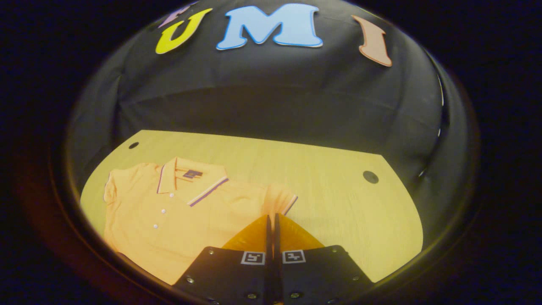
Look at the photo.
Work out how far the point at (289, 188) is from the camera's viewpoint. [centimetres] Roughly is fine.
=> Approx. 27cm.
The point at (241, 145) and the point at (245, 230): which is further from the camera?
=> The point at (241, 145).
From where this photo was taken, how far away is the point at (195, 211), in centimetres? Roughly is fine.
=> Approx. 19cm.
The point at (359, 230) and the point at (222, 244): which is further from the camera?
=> The point at (359, 230).
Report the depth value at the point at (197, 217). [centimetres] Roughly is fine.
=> Approx. 19cm.
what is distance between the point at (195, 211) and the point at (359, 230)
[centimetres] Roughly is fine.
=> Approx. 30cm.
